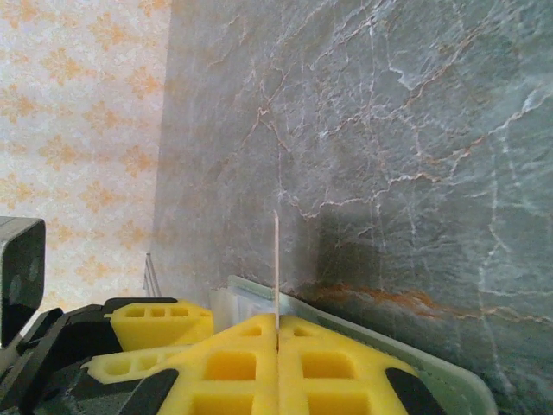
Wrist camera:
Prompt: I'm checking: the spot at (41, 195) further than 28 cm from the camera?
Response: yes

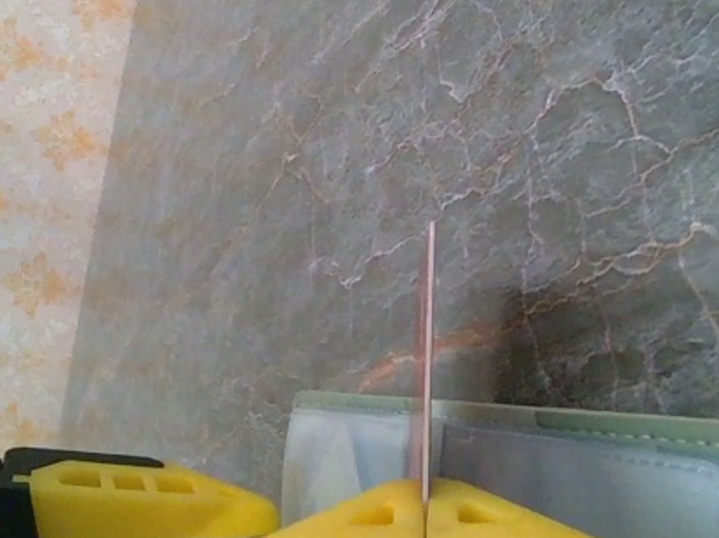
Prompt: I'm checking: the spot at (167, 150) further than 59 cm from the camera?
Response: no

